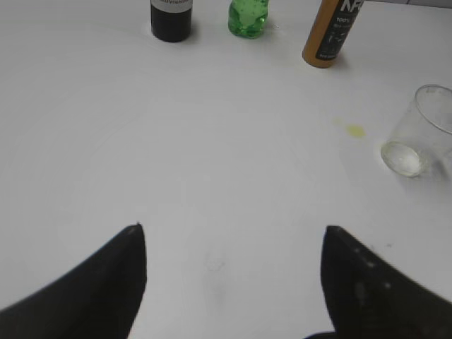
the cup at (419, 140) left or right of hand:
right
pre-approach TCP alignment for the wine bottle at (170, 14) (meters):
left 0.081; up 0.091
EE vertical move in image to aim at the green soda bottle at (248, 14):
up
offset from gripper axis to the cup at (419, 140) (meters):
right 0.194; down 0.036
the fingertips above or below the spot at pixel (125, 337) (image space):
above
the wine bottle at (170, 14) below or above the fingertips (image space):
above
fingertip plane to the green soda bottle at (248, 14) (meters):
0.435
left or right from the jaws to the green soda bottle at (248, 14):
right
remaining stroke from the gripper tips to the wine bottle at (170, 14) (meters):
0.404
